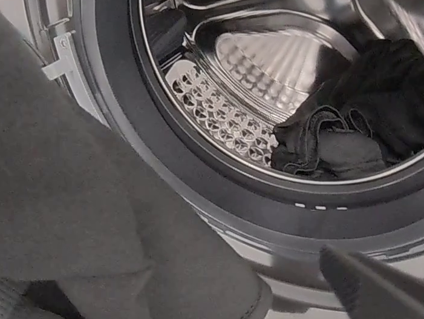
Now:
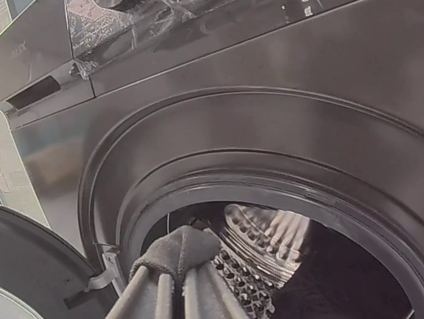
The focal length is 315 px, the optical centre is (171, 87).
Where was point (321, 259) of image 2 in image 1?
[334, 89]
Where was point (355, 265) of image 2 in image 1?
[379, 87]
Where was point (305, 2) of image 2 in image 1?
out of view
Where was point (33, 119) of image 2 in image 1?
out of view
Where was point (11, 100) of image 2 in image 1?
out of view
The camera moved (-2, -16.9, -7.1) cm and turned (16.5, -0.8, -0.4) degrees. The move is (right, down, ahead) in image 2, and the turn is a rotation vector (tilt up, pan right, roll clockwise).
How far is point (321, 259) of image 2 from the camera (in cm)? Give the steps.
Match in image 1: (334, 89)
Lens distortion: too large to triangulate
Depth by eye ≈ 45.8 cm
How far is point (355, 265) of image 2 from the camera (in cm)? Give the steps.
Match in image 1: (379, 87)
Lens distortion: too large to triangulate
Depth by eye ≈ 39.6 cm
